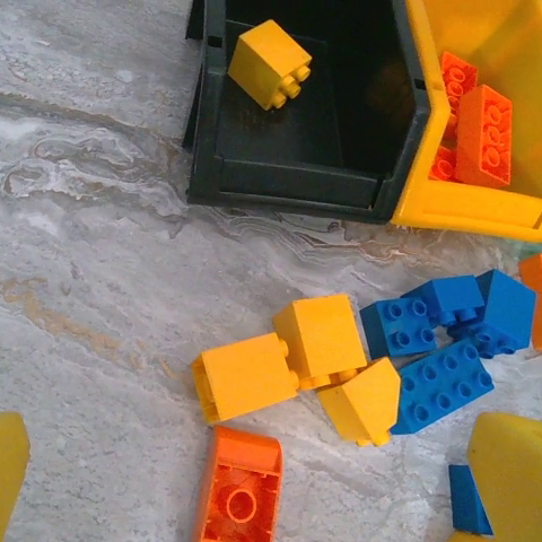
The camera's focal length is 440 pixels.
Q1. If this photo were flipped top to bottom, which half would the part of the yellow-orange bin at pixel (510, 38) appear in, right or left?
A1. Right

Q2. If the yellow-orange bin at pixel (510, 38) were shoved to the left across the picture, would it head toward the edge or the middle?
A2. The middle

